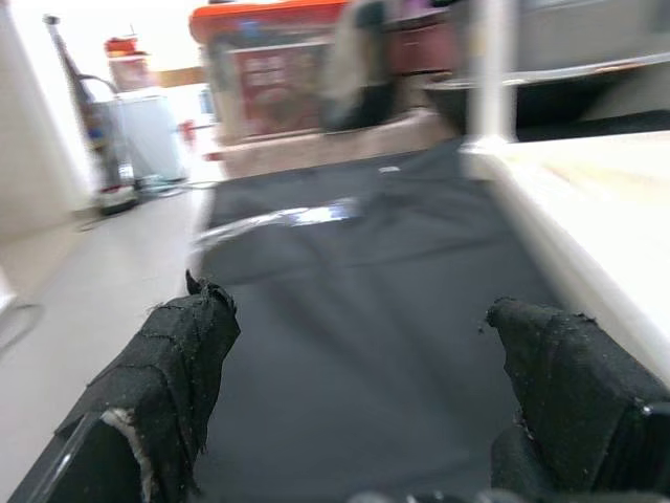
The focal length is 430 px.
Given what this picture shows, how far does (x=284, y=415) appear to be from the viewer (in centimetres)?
22.3

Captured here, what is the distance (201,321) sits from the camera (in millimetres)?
85

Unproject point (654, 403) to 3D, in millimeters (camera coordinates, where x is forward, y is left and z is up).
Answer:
(60, -45, -21)

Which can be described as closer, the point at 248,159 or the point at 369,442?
the point at 369,442

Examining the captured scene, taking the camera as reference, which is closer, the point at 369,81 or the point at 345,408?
the point at 345,408

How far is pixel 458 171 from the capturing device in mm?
576

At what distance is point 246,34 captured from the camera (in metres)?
0.927

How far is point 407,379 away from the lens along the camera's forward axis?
0.236 m

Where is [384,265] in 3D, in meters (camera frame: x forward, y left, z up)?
(0.363, -0.039, -0.012)

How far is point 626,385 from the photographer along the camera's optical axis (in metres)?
0.064

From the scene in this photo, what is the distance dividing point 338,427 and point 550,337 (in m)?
0.155

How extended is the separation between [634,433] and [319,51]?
3.349 feet

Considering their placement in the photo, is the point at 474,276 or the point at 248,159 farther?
the point at 248,159

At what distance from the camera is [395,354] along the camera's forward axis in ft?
0.843

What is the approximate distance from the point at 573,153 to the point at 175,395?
56.8cm

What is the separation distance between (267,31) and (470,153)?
616 millimetres

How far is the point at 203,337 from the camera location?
0.084 meters

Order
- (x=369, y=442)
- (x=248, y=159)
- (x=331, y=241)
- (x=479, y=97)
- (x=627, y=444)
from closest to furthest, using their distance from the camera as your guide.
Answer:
(x=627, y=444), (x=369, y=442), (x=331, y=241), (x=479, y=97), (x=248, y=159)

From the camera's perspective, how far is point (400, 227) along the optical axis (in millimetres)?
433

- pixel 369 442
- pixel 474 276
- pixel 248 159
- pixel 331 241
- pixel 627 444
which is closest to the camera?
pixel 627 444

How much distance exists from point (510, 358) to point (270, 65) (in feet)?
3.229

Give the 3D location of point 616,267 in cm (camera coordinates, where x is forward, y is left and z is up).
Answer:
(25.9, -16.9, -1.0)

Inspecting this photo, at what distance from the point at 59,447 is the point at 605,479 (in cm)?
7.8
